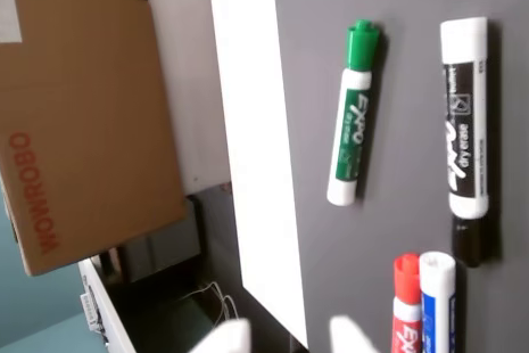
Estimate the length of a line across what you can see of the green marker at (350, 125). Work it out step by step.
Real size ≈ 12.1 cm
Edge pixels: (340, 205), (365, 20)
Size in pixels = √((365 - 340)² + (205 - 20)²) = 187 px
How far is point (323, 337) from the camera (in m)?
0.355
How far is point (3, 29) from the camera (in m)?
0.505
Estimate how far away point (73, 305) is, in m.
3.213
